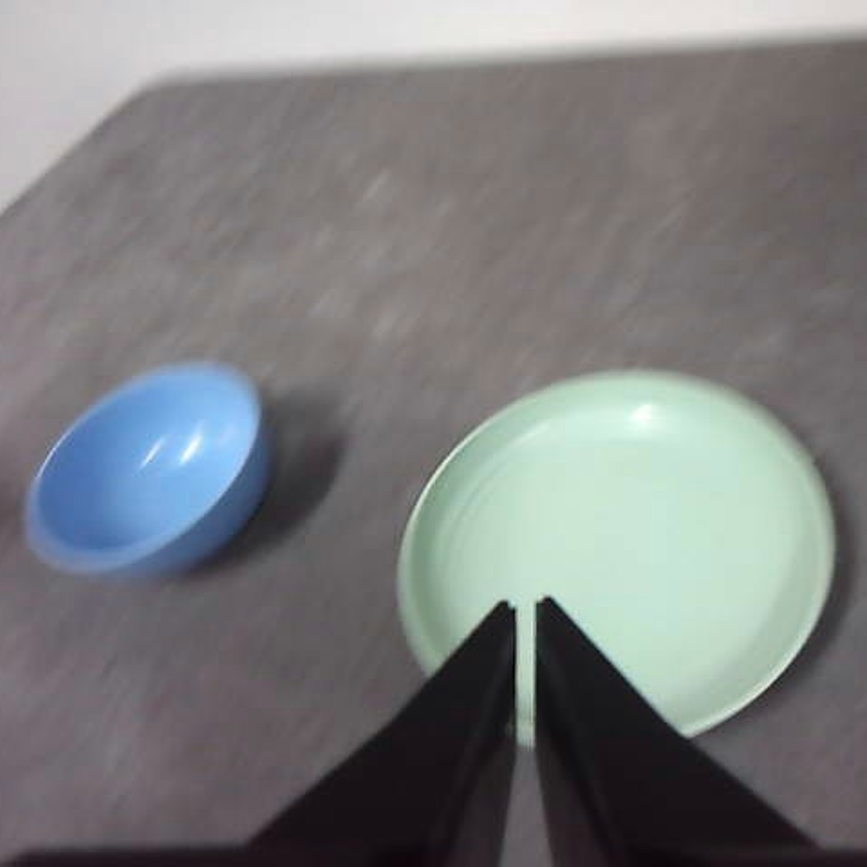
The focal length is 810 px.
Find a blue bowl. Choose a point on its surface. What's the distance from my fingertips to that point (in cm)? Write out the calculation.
Where the fingertips would meet: at (528, 626), depth ≈ 12.3 cm
Blue bowl: at (152, 470), depth ≈ 51.0 cm
Ahead = object depth − fingertip depth = 51.0 − 12.3 = 38.7 cm
Right of the fingertips ≈ -23.1 cm
Down from the fingertips ≈ -0.5 cm
Distance = √(ahead² + right² + down²) = √(38.7² + (-23.1)² + (-0.5)²) = 45.1 cm
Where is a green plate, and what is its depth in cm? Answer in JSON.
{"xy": [625, 544], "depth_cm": 39.8}
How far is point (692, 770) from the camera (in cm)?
7.7
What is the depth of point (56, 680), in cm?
44.0
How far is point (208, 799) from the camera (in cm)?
37.5
